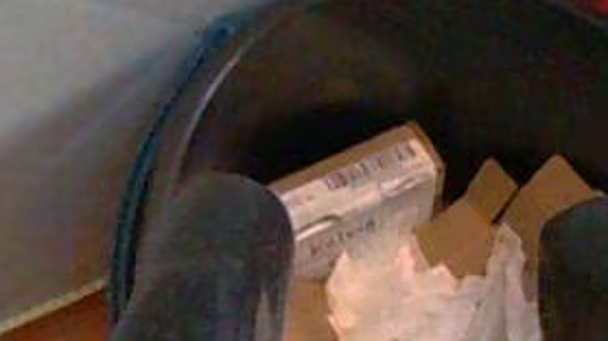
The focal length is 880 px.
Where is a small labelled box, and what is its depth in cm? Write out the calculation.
Position in the image: (357, 182)
Opposite edges: (339, 153), (374, 230)
Size in pixels = √((374 - 339)² + (230 - 153)²) = 85 px
Physical size ≈ 4.8 cm
Distance = focal length × physical size / size in pixels = 880 × 4.8 / 85 = 49.7 cm
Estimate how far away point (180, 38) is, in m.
0.363
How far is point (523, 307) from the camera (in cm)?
49.2
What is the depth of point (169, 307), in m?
0.071
